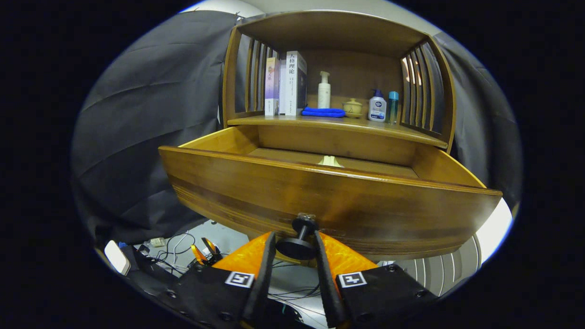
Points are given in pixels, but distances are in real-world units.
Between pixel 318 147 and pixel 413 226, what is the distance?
35.1cm

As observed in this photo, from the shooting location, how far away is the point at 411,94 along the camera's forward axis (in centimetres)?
36.7

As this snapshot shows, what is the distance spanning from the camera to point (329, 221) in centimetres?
13.2

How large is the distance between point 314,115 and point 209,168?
0.383 m

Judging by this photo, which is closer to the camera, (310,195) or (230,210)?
(310,195)

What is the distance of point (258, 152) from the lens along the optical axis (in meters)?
0.452

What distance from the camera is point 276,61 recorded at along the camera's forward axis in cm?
39.3

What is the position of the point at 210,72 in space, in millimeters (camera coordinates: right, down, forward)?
(-533, -691, 724)

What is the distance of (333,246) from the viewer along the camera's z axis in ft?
0.343

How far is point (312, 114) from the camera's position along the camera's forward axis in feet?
1.498

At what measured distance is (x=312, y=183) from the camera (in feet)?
0.394

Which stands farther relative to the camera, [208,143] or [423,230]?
[208,143]

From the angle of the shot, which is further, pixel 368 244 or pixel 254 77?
pixel 254 77

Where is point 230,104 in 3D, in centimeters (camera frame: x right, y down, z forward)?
(-16.2, -18.3, 35.8)

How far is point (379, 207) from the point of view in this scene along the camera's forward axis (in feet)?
0.355

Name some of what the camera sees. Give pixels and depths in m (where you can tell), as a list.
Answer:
- cabinet [339, 33]
- countertop [341, 125]: 0.284 m
- dark round knob [299, 240]: 0.119 m

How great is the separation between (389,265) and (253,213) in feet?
0.481

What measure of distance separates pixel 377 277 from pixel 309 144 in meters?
0.408
